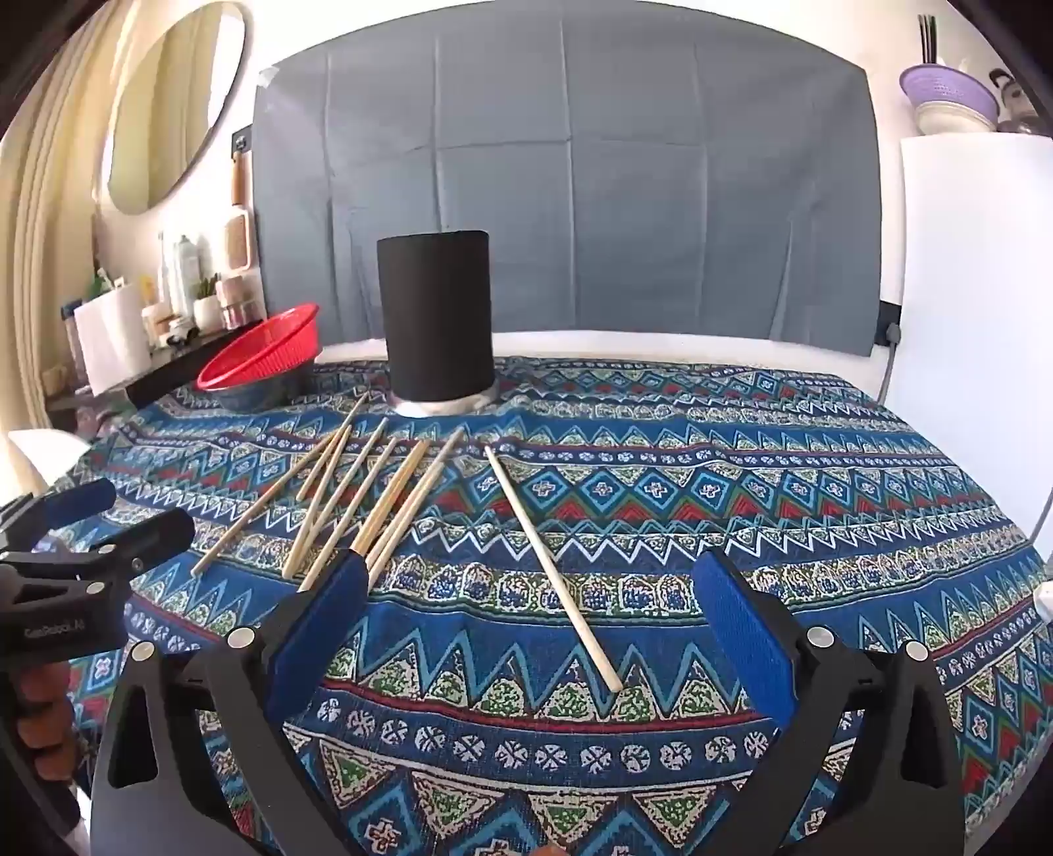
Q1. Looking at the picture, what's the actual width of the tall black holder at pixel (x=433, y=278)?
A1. Approximately 0.10 meters.

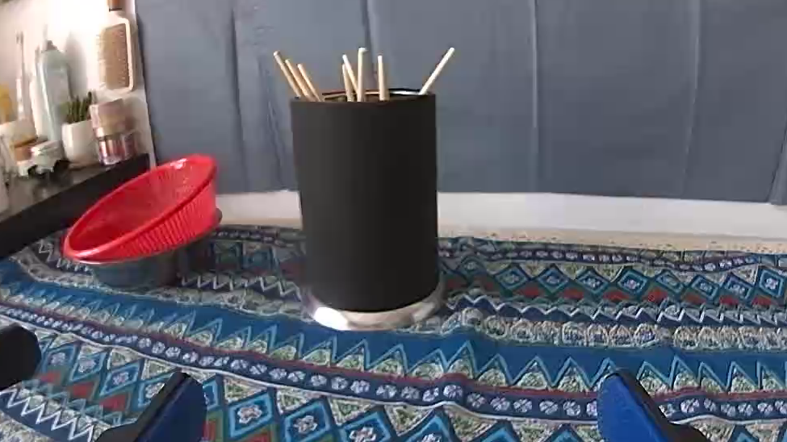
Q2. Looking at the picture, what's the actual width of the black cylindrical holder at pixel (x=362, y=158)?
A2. Approximately 0.10 meters.

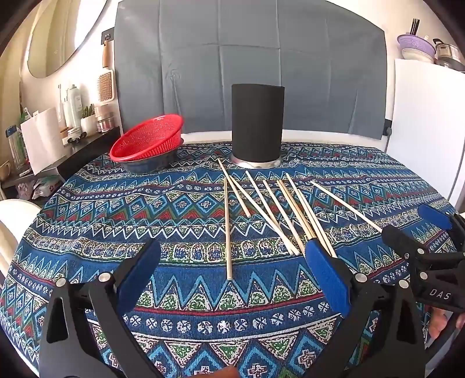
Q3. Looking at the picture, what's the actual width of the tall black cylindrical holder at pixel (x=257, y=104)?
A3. Approximately 0.10 meters.

